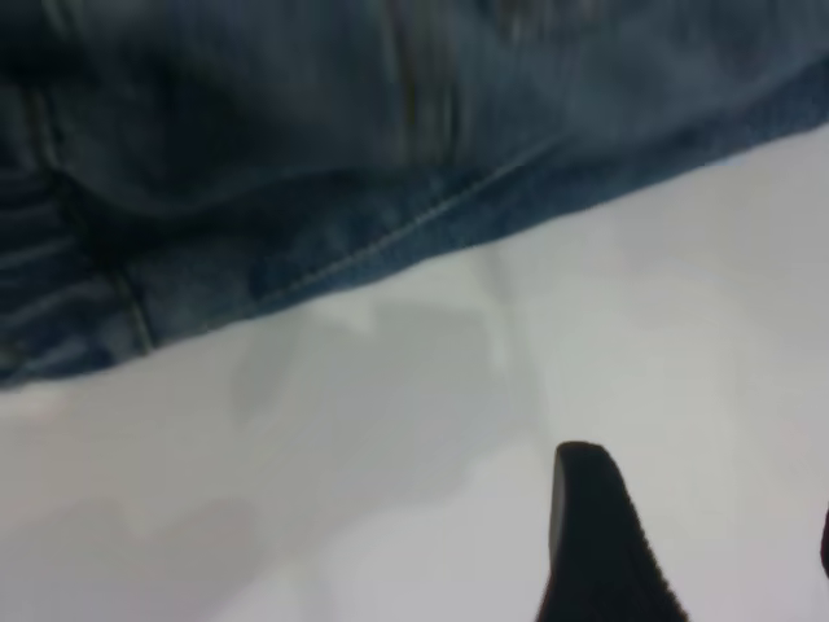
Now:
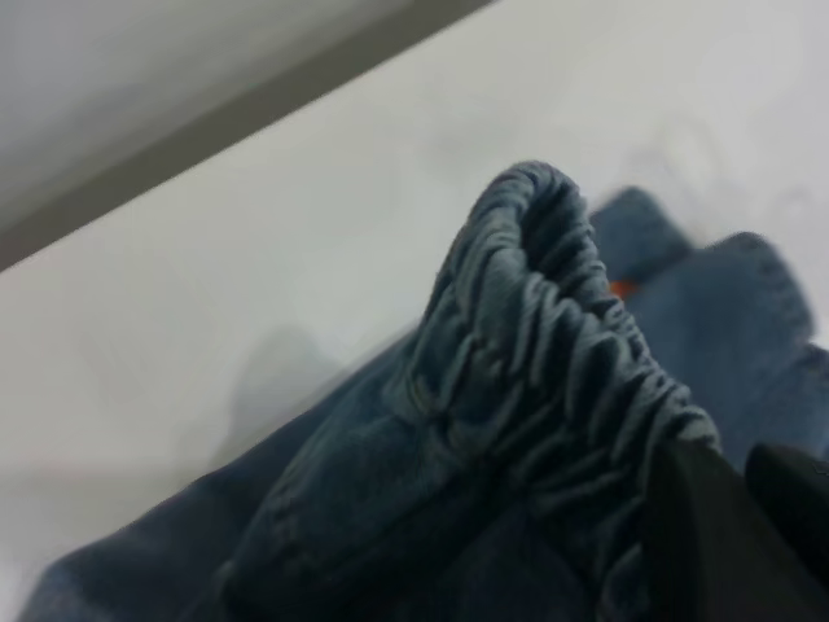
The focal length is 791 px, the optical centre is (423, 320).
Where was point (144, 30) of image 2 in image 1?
out of view
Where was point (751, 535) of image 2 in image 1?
on the gripper
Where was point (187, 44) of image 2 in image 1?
out of view
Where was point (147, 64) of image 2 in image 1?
out of view
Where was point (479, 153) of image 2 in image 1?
out of view
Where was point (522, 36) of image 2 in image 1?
out of view
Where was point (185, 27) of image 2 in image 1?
out of view
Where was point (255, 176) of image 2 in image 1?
out of view
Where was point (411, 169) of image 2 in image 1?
out of view
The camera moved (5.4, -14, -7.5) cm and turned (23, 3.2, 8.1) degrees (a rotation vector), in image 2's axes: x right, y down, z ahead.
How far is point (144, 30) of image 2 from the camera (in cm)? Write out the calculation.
Match in image 1: out of view, so can't triangulate
Depth by eye ≈ 40.5 cm
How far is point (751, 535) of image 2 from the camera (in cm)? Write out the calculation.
Match in image 1: it moves with the camera, so can't triangulate
Depth by eye ≈ 9.7 cm
